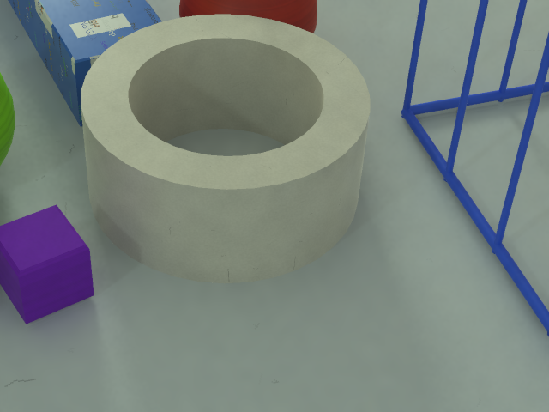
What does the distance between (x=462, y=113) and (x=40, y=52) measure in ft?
0.665

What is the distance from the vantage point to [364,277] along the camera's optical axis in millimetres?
416

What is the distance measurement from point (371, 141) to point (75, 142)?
0.130 metres

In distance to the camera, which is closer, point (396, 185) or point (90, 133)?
point (90, 133)

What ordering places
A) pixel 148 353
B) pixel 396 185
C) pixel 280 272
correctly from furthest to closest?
pixel 396 185 > pixel 280 272 > pixel 148 353

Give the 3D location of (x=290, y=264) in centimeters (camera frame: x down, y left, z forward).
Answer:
(2.3, -0.6, 41.3)

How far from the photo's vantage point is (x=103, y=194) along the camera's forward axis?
0.411 meters

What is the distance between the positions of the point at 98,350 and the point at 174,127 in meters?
0.122

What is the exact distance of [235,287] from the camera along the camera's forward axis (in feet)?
1.341

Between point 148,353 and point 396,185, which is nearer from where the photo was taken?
point 148,353

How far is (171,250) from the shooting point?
402mm

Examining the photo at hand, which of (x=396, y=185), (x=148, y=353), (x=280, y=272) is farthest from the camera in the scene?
(x=396, y=185)

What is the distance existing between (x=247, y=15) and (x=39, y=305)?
6.14 inches

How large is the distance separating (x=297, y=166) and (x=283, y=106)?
0.077m

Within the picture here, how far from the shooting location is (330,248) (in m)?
0.426

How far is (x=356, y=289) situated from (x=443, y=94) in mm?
135

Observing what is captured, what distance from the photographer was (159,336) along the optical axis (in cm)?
38.9

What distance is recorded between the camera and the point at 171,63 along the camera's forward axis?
445mm

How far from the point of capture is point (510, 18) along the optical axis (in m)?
0.557

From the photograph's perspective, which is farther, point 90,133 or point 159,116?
point 159,116

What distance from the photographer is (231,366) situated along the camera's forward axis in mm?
381

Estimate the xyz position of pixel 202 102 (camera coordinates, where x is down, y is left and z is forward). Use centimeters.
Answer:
(-4.5, 3.1, 46.7)

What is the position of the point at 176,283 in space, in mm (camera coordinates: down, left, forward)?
(29, 37, 409)
